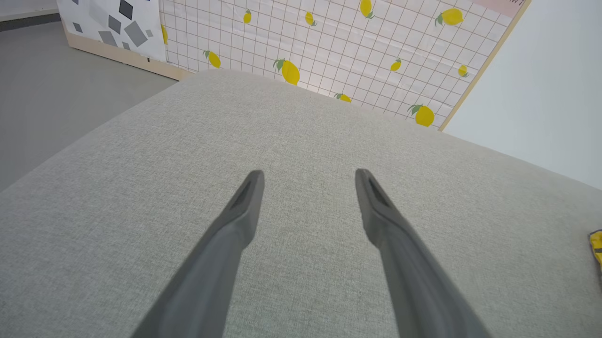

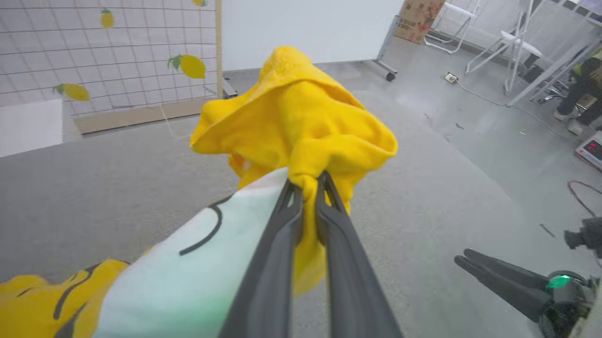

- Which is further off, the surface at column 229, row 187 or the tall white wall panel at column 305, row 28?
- The tall white wall panel at column 305, row 28
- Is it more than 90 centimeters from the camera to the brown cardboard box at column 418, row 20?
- Yes
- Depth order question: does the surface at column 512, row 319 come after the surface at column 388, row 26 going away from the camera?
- No
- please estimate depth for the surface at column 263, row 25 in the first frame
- 84.6 centimeters
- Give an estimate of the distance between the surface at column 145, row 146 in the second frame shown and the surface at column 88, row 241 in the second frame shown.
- 14.0 centimeters
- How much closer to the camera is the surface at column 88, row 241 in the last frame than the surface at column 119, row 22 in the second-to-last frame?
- 71.5 centimeters
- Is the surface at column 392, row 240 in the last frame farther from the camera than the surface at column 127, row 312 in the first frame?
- Yes
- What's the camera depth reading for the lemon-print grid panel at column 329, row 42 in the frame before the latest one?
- 84.3 centimeters
